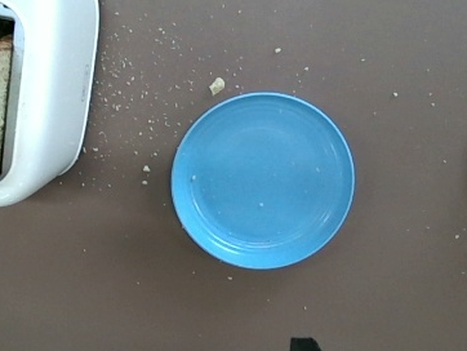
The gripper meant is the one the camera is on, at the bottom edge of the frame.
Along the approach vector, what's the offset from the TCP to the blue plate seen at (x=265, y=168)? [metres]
Estimated 0.398 m.
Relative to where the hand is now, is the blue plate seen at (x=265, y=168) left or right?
Right, as far as I can tell.
